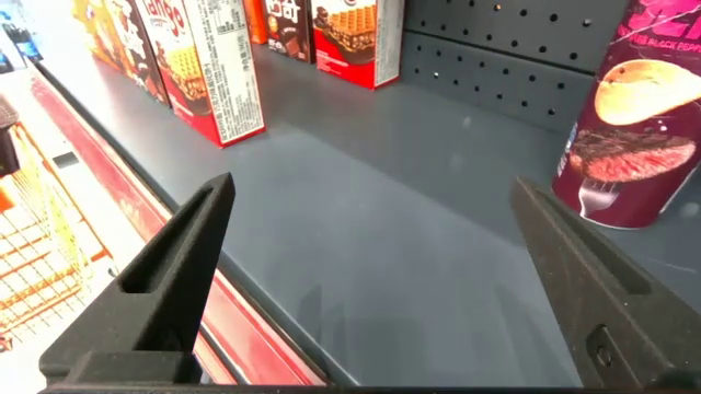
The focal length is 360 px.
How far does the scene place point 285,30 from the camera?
0.47 meters

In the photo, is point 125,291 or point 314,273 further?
point 314,273

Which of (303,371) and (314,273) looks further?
(314,273)

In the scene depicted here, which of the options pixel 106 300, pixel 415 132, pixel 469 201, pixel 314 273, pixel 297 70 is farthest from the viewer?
pixel 297 70

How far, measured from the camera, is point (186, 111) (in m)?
0.34

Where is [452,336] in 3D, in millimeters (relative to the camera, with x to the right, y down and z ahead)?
(57, 78, 197)

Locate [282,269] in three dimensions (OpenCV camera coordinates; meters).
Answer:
(-0.042, 0.047, 0.225)

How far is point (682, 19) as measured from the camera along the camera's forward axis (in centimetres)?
18.3

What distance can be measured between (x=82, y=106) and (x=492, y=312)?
44.6 centimetres

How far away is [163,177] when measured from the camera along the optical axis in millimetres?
291

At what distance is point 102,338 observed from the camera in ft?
0.21

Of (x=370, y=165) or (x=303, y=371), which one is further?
(x=370, y=165)

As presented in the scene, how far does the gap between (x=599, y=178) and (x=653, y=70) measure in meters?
0.07

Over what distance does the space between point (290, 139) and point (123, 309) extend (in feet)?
0.90

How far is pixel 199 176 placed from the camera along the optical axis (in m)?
0.29

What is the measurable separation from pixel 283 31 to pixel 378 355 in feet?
1.39

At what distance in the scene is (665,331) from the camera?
0.07m

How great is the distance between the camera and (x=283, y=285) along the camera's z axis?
217 mm

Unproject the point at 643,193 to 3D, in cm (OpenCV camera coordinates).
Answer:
(19.4, -0.1, 23.5)

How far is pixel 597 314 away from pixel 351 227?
183mm

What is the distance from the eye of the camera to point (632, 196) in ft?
0.79

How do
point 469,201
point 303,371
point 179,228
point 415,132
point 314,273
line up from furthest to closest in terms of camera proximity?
point 415,132
point 469,201
point 314,273
point 303,371
point 179,228

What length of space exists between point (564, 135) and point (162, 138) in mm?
378
